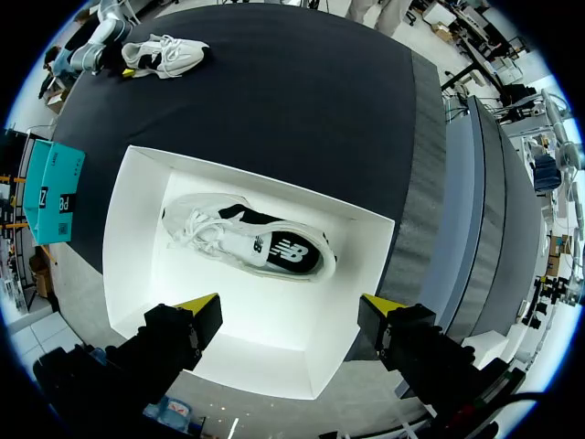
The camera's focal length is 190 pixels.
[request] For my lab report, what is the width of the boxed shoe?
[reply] 0.086 m.
